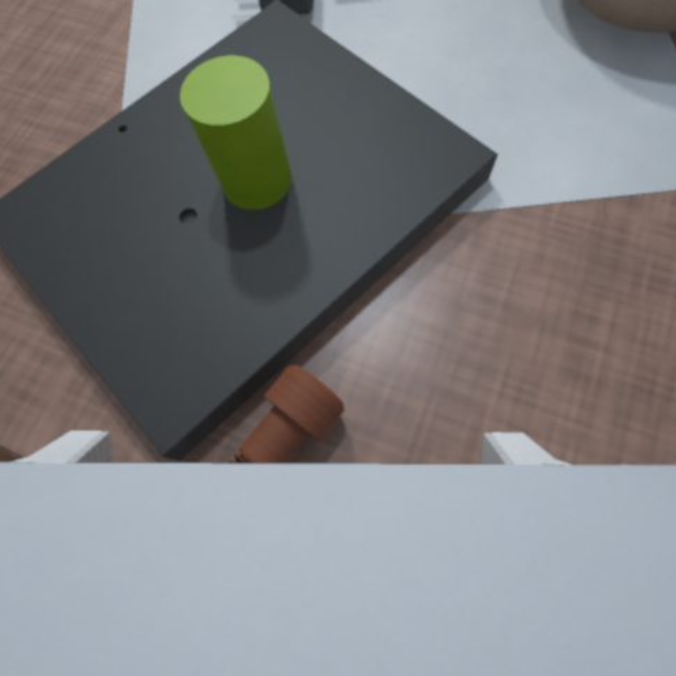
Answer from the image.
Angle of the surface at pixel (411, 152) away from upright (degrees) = 90
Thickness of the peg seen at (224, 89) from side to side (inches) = 1
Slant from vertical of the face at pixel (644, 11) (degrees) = 32
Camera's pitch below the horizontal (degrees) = 70
